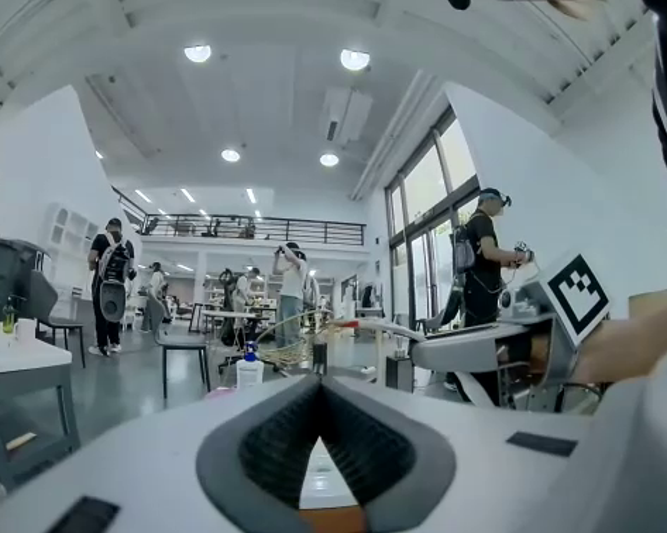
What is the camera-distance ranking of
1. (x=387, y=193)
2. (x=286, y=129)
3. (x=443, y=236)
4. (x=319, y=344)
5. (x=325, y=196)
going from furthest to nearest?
1. (x=325, y=196)
2. (x=387, y=193)
3. (x=286, y=129)
4. (x=443, y=236)
5. (x=319, y=344)

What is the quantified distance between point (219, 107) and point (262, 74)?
1476mm

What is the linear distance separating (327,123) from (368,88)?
4.097 feet

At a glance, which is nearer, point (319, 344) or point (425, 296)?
point (319, 344)

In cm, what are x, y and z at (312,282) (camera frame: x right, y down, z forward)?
(-24.7, 19.0, 246.1)

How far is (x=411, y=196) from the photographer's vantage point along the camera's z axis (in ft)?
15.77

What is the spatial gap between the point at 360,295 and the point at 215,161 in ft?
20.18

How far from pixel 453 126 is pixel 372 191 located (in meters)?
3.24

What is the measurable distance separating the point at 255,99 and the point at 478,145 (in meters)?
4.79

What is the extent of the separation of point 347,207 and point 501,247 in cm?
520.6

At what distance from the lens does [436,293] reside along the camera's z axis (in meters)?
3.84

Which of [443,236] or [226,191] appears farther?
[226,191]

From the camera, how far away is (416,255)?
4567mm

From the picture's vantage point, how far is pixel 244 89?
3783 millimetres

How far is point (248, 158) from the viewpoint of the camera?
5873mm

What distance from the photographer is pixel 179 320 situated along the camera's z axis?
5.07 meters

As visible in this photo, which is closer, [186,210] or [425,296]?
[425,296]

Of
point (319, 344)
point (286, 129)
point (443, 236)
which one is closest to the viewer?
point (319, 344)

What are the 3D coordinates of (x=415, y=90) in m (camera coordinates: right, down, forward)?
(1.548, -3.202, 3.125)

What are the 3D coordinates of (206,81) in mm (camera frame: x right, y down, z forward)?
(-2766, -4196, 3341)

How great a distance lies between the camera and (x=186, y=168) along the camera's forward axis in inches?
225.07

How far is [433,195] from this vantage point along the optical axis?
394.3 centimetres

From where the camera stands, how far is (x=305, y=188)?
7.01 meters
